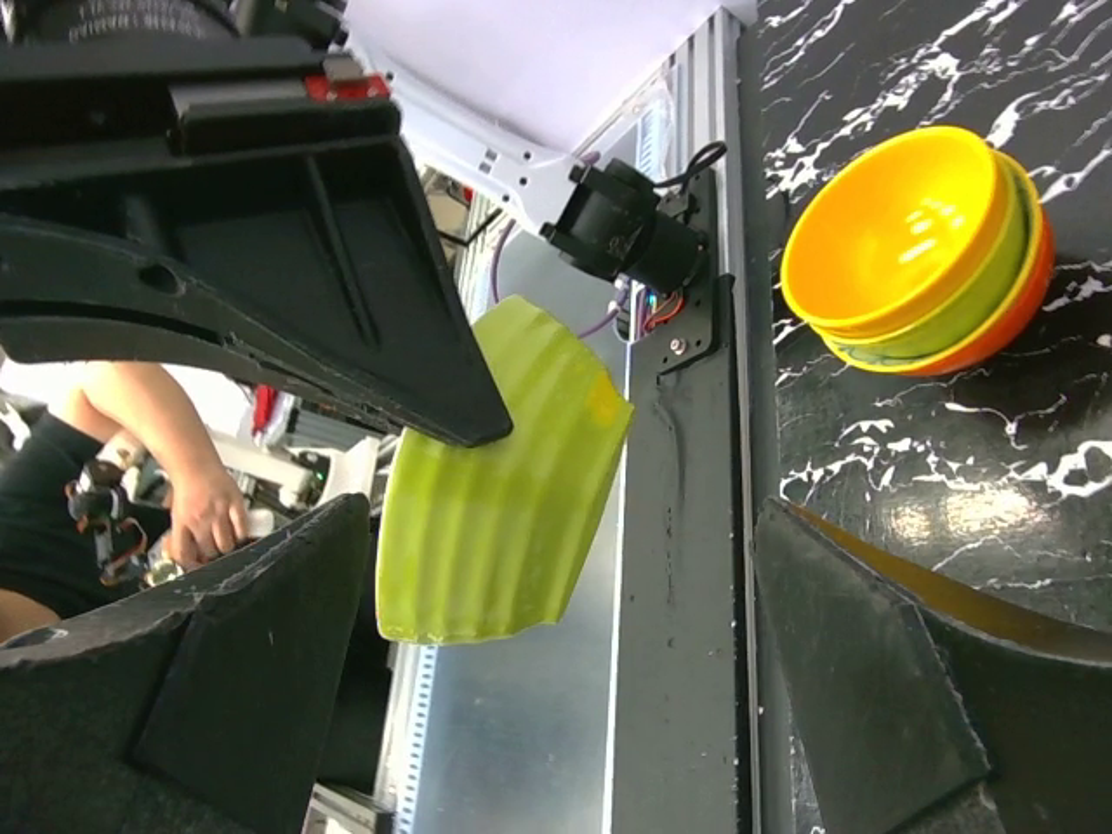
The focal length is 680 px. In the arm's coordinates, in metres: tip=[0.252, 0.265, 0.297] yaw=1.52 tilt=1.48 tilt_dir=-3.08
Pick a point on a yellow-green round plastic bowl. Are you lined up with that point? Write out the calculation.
Yellow-green round plastic bowl: at (489, 525)
Where the gripper would land if it went straight down: (1071, 675)
Offset right in the picture: about -0.025 m
Offset up in the picture: about 0.006 m
Picture right, in the arm's axes = (cos(yaw), sin(yaw)) = (cos(1.52), sin(1.52)) = (0.051, 0.999)
Picture up, in the arm's axes = (-sin(yaw), cos(yaw)) = (-0.999, 0.051)
Move = offset right * picture right + offset up * picture up = -0.025 * (0.051, 0.999) + 0.006 * (-0.999, 0.051) = (-0.007, -0.025) m
New position = tip + move = (0.252, 0.265) + (-0.007, -0.025) = (0.245, 0.240) m
Distance to move = sqrt((-0.007)^2 + (-0.025)^2) = 0.026 m
Lined up (within 0.02 m)? 0.026 >= 0.02, so no
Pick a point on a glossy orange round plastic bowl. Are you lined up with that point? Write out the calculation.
Glossy orange round plastic bowl: at (900, 226)
Where the gripper would land if it went straight down: (1071, 675)
Offset right in the picture: about 0.023 m, after correcting for the viewing angle (in raw pixels, the point is left of the landing spot)
Offset up in the picture: about 0.215 m
Picture right, in the arm's axes = (cos(yaw), sin(yaw)) = (cos(1.52), sin(1.52)) = (0.051, 0.999)
Picture up, in the arm's axes = (-sin(yaw), cos(yaw)) = (-0.999, 0.051)
Move = offset right * picture right + offset up * picture up = 0.023 * (0.051, 0.999) + 0.215 * (-0.999, 0.051) = (-0.214, 0.034) m
New position = tip + move = (0.252, 0.265) + (-0.214, 0.034) = (0.038, 0.299) m
Distance to move = sqrt((-0.214)^2 + 0.034^2) = 0.217 m
Lined up (within 0.02 m)? 0.217 >= 0.02, so no
